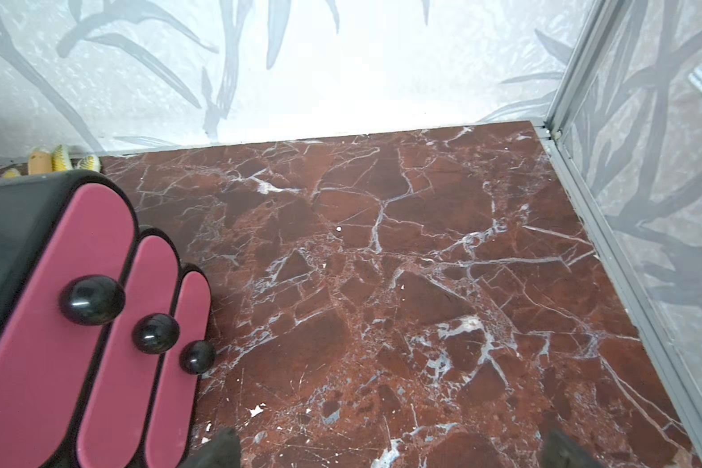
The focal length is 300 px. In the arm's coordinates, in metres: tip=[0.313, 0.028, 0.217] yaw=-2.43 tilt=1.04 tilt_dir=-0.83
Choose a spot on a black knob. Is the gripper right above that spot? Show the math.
Black knob: at (92, 298)
Spot straight below the gripper: (400, 467)
Gap right in the picture ~ -0.185 m
Gap up in the picture ~ 0.075 m
Picture right, in the arm's axes = (cos(yaw), sin(yaw)) = (cos(-2.43), sin(-2.43)) = (-0.757, -0.653)
Picture up, in the arm's axes = (-sin(yaw), cos(yaw)) = (0.653, -0.757)
Move = gap right * picture right + gap up * picture up = -0.185 * (-0.757, -0.653) + 0.075 * (0.653, -0.757) = (0.189, 0.064) m
Goal = tip + move = (0.313, 0.028) + (0.189, 0.064) = (0.502, 0.092) m
Length of the move = sqrt(0.189**2 + 0.064**2) = 0.200 m
Lined up (within 0.02 m)? 0.200 >= 0.02, so no
